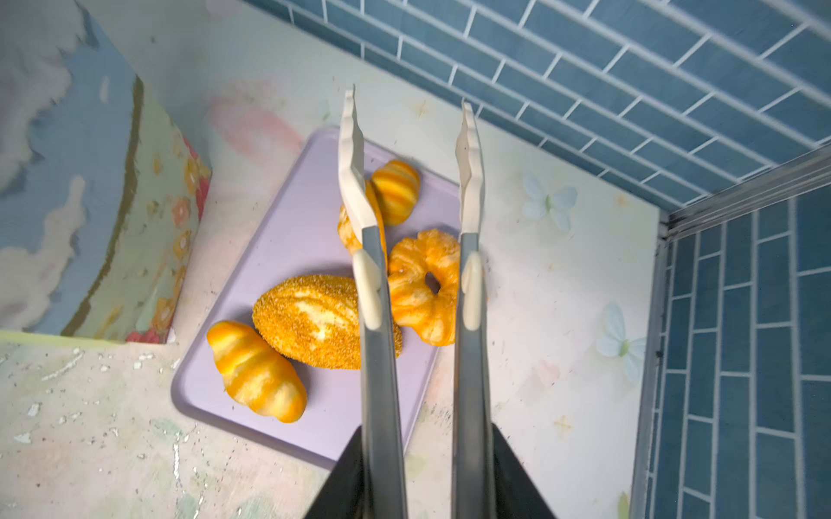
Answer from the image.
(1) Is the gap between the gripper fingertips and the lilac plastic tray at pixel <295, 245> at most 29 inches, measured in a straight line?
Solution: Yes.
(2) Is it at most 22 inches in a straight line from the gripper's fingertips to the striped roll?
Solution: Yes.
